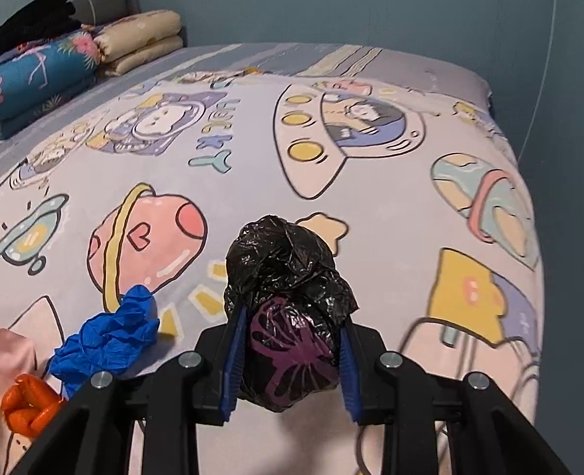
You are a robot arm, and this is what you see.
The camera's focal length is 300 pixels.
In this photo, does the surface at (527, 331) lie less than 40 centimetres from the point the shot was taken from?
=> yep
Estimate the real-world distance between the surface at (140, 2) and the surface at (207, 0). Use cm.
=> 67.9 centimetres
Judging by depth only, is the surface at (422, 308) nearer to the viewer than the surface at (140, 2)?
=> yep
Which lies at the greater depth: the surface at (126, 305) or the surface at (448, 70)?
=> the surface at (448, 70)
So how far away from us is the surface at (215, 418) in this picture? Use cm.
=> 6.3 centimetres
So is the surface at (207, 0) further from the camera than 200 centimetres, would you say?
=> nope
